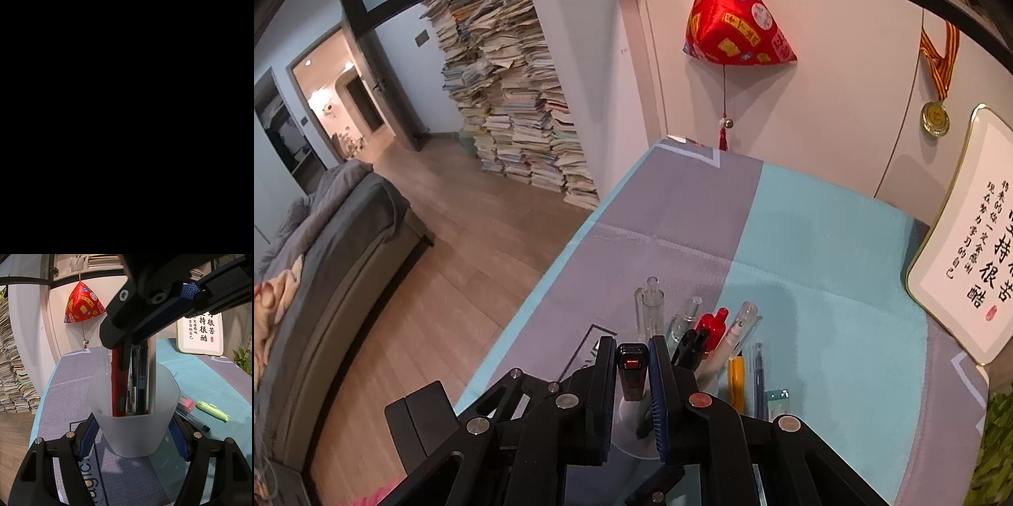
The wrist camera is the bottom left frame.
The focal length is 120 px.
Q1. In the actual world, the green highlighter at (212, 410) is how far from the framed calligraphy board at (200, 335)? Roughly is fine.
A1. approximately 28 cm

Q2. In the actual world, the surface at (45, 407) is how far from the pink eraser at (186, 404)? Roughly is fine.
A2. approximately 26 cm

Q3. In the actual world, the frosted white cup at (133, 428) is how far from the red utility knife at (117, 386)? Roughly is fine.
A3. approximately 3 cm

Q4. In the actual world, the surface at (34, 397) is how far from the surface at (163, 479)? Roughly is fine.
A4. approximately 100 cm

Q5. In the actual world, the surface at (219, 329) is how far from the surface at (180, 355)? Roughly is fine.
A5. approximately 20 cm

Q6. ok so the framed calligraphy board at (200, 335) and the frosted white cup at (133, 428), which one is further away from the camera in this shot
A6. the framed calligraphy board

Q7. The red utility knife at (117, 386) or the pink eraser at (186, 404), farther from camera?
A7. the pink eraser

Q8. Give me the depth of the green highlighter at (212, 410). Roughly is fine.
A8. approximately 15 cm

